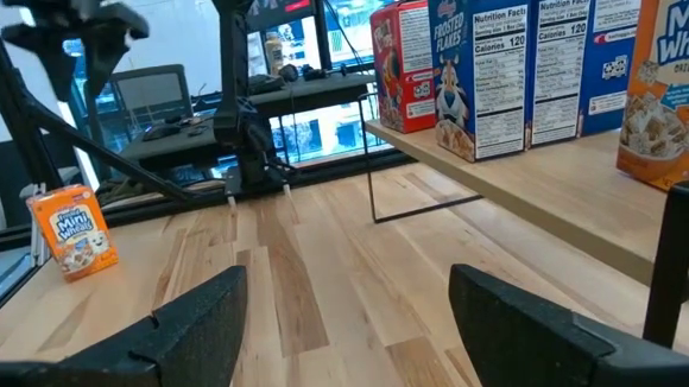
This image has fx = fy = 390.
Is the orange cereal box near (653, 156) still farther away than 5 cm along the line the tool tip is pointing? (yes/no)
yes

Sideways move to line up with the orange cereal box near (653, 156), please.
16.4 cm right

